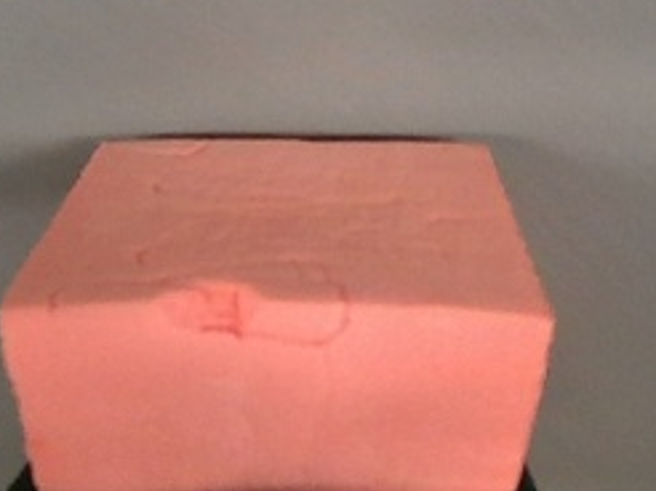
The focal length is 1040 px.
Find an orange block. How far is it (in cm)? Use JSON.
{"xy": [276, 345], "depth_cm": 11.4}
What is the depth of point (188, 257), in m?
0.123
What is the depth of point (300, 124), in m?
0.175
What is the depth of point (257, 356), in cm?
11.4
